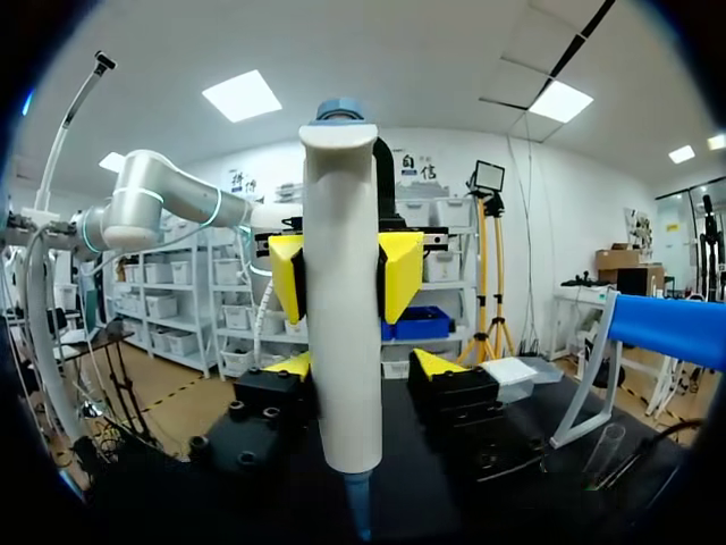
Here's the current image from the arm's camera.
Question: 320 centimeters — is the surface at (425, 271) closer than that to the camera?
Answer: yes

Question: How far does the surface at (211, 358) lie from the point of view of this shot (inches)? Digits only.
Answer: 81.2

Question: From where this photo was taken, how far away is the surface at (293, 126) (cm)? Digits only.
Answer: 223.4

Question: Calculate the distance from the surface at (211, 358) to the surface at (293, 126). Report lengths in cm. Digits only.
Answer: 269.2

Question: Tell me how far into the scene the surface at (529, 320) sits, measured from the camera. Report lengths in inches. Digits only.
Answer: 85.7

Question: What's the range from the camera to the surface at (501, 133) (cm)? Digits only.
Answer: 221.9

